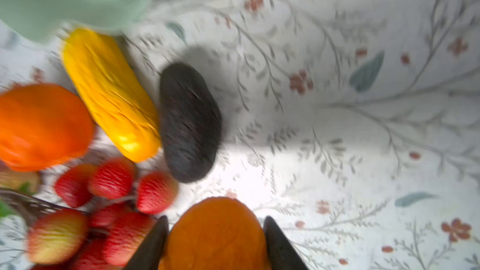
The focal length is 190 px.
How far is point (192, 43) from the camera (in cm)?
17.6
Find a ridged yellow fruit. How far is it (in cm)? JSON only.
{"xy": [118, 103], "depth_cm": 15.1}
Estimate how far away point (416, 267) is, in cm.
15.7
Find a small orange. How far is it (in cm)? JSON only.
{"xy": [214, 258], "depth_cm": 7.0}
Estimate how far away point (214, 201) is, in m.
0.09
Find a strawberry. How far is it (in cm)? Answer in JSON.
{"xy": [158, 185], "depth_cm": 16.3}
